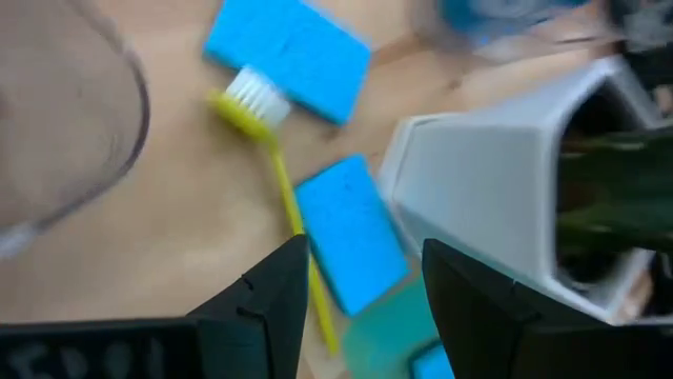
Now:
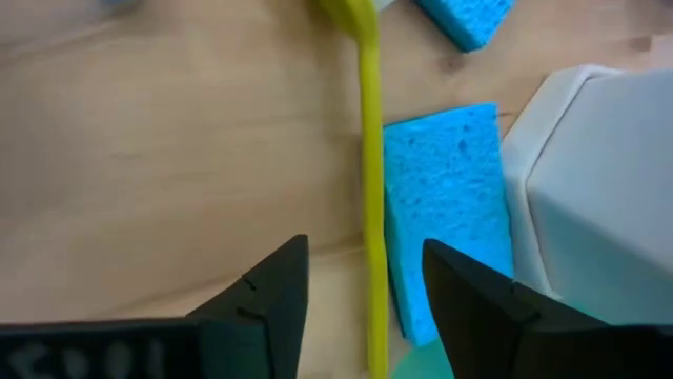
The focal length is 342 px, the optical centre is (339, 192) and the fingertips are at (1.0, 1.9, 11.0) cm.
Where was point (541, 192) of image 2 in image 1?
[404, 203]
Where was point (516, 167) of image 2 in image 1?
[386, 189]
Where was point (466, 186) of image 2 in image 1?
[356, 209]
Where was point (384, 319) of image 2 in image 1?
[325, 304]
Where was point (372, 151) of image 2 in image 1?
[290, 206]
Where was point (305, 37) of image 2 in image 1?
[234, 148]
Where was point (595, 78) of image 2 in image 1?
[422, 124]
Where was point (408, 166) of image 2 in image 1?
[316, 207]
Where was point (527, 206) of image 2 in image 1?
[398, 213]
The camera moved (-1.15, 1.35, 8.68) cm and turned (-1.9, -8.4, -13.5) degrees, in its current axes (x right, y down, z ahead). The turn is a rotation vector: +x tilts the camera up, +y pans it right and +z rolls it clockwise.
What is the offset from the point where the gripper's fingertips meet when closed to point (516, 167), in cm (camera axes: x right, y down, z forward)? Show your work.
Same point in image 1: (386, 189)
Lens distortion: small
Without the rotation = (386, 189) rotated by (1.9, 8.4, 13.5) degrees = (439, 195)
Shift in x = 439 − 516 = -77 px
Pixels from centre = 439 − 339 = 100 px
Depth = (focal length × move right − pixels from centre × move ahead) ÷ shift = (342 × (-1.15) − 100 × 8.68) ÷ (-77) = (-393.3 − 868) ÷ (-77) = -1261.3 ÷ (-77) = 16.4 cm
Right of the camera = (x − centre x) × depth ÷ focal length = (516 − 339) × 16.4 ÷ 342 = 8.5 cm
Down from the camera = (y − centre y) × depth ÷ focal length = (167 − 192) × 16.4 ÷ 342 = -1.2 cm
Offset = (right, down, depth) − fingertips = (8.5, -1.2, 16.4) − (1.0, 1.9, 11.0) = (7.5, -3.1, 5.4) cm
Between the fingers? no
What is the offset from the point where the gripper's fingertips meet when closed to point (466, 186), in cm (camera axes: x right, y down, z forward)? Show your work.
Same point in image 1: (356, 209)
Lens distortion: small
Without the rotation = (356, 209) rotated by (1.9, 8.4, 13.5) degrees = (403, 207)
Shift in x = 403 − 466 = -63 px
Pixels from centre = 403 − 339 = 64 px
Depth = (focal length × move right − pixels from centre × move ahead) ÷ shift = (342 × (-1.15) − 64 × 8.68) ÷ (-63) = (-393.3 − 555.52) ÷ (-63) = -948.82 ÷ (-63) = 15.1 cm
Right of the camera = (x − centre x) × depth ÷ focal length = (466 − 339) × 15.1 ÷ 342 = 5.6 cm
Down from the camera = (y − centre y) × depth ÷ focal length = (186 − 192) × 15.1 ÷ 342 = -0.3 cm
Offset = (right, down, depth) − fingertips = (5.6, -0.3, 15.1) − (1.0, 1.9, 11.0) = (4.6, -2.2, 4.1) cm
Between the fingers? no
